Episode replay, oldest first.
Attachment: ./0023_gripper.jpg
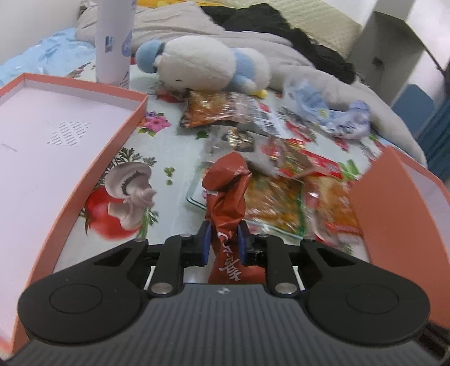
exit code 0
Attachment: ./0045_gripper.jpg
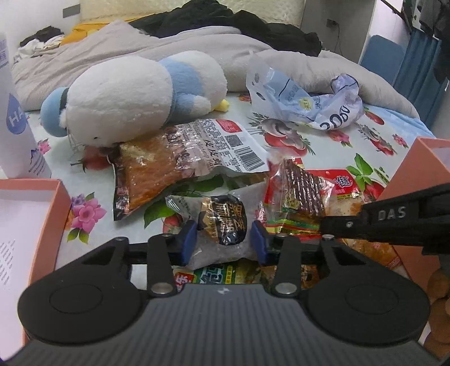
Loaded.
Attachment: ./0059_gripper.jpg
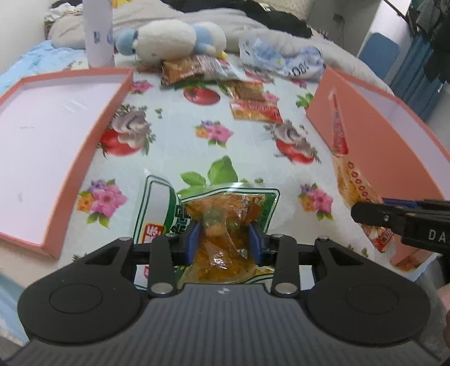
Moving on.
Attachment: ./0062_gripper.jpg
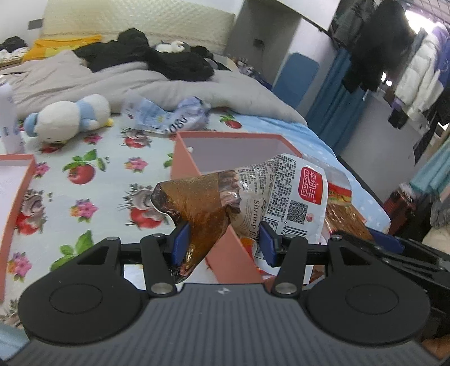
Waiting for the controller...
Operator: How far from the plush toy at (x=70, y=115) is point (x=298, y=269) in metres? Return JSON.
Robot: {"answer_m": 0.568}
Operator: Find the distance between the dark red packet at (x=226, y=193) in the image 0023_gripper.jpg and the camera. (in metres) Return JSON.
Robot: {"answer_m": 0.168}
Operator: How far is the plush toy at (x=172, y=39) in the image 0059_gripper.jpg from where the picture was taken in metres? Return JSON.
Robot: {"answer_m": 0.350}
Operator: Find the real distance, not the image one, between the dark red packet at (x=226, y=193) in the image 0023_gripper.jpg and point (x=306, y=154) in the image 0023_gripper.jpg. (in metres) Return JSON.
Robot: {"answer_m": 0.243}
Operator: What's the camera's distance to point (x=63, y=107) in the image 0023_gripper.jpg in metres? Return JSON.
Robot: {"answer_m": 0.254}
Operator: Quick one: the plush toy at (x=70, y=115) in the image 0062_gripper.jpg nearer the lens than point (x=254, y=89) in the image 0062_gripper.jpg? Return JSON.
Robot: {"answer": true}
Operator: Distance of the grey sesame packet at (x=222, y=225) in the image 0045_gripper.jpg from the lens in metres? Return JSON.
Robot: {"answer_m": 0.155}
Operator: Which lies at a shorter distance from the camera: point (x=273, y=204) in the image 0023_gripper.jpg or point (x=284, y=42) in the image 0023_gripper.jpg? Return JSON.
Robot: {"answer": "point (x=273, y=204) in the image 0023_gripper.jpg"}
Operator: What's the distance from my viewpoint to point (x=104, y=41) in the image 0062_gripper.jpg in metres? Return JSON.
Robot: {"answer_m": 1.332}
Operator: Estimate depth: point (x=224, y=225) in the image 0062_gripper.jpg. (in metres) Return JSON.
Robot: {"answer_m": 0.153}
